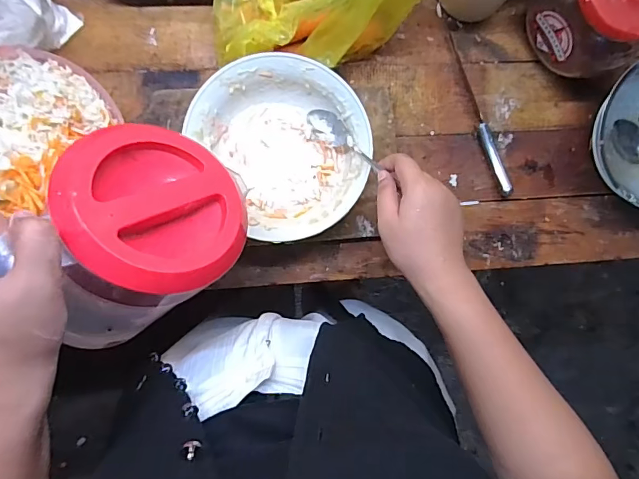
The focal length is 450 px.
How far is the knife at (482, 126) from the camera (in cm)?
54.2
